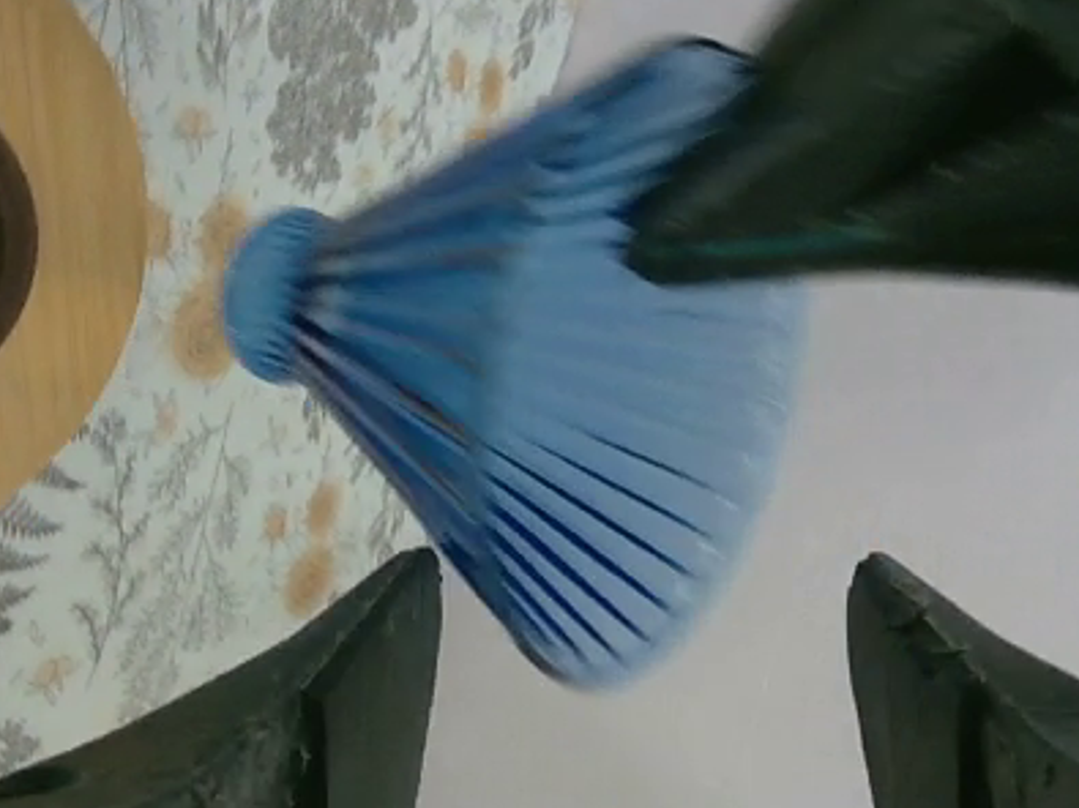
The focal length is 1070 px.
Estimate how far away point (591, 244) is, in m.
0.170
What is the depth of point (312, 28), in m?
0.469
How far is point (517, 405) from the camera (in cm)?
15.5
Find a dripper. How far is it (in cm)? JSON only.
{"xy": [525, 419], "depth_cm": 15.6}
